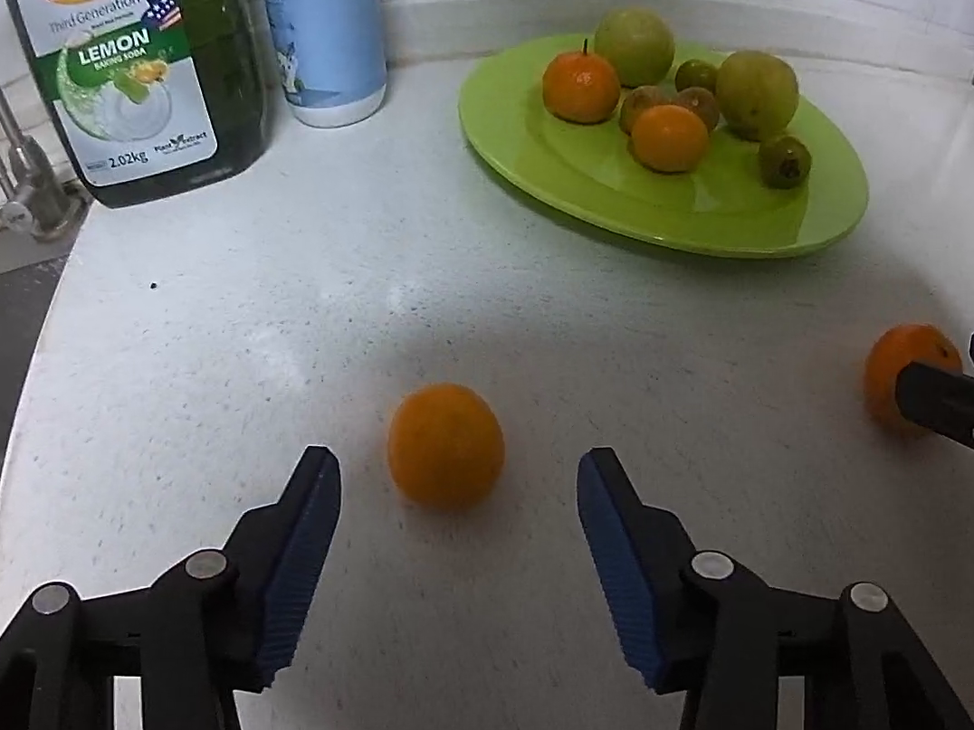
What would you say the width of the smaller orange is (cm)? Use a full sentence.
To grasp the smaller orange, the gripper must open about 3.2 cm.
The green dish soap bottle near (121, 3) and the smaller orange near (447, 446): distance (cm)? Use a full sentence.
As the crow flies, the green dish soap bottle near (121, 3) to the smaller orange is 22.3 cm.
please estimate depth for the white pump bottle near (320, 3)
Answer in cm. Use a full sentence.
In this image, the depth of the white pump bottle near (320, 3) is roughly 23.6 cm.
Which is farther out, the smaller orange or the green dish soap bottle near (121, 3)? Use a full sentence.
Ranking the smaller orange and the green dish soap bottle near (121, 3) by depth, the farther comes out as the green dish soap bottle.
